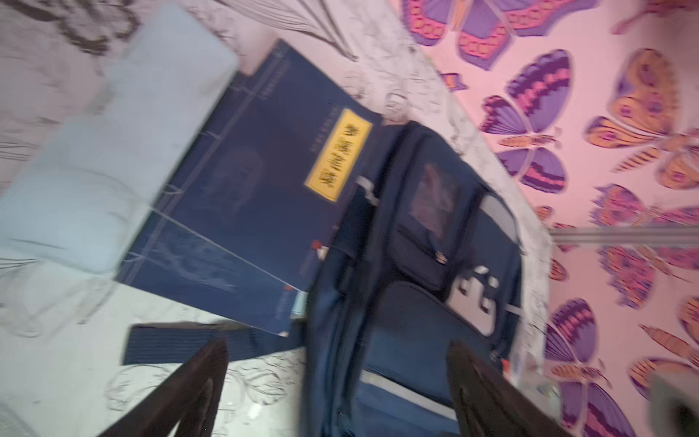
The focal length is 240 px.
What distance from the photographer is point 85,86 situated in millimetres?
179

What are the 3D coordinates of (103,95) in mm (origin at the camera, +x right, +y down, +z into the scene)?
(-157, -75, 165)

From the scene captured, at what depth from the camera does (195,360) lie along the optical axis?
73 millimetres

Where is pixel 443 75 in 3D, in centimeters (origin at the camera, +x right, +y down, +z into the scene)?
(21.0, -25.1, 47.6)

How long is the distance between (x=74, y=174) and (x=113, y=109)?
0.157 feet

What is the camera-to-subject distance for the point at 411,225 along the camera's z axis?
0.297 meters

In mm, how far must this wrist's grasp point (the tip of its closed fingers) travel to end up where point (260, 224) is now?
133

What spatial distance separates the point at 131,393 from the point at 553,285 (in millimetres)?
967

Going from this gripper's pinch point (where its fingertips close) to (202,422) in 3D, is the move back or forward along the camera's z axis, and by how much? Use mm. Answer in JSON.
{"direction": "back", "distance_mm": 19}

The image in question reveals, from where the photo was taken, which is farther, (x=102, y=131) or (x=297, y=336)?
(x=297, y=336)

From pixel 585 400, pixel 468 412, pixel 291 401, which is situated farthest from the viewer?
pixel 585 400

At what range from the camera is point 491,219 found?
14.71 inches

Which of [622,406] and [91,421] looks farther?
[622,406]

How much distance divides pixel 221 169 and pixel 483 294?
384mm

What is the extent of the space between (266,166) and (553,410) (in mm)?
738

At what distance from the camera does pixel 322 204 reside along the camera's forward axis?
0.227 m

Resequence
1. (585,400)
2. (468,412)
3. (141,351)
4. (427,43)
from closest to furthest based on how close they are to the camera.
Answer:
(468,412) < (141,351) < (427,43) < (585,400)

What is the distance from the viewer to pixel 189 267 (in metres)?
0.189

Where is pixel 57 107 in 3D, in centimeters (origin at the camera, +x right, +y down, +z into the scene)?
(-19.4, -6.9, 17.0)

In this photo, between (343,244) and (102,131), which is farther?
(343,244)

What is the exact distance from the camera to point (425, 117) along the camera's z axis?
412 mm

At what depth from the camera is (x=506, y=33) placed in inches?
15.35

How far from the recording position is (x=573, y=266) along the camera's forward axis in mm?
709

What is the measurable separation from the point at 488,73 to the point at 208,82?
1.558ft

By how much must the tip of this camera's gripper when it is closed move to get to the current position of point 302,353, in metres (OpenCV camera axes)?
(-0.035, 0.087, 0.163)

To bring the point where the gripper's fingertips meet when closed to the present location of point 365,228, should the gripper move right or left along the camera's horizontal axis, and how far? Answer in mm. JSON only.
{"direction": "right", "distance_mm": 32}

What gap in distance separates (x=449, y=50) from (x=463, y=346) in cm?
49.7
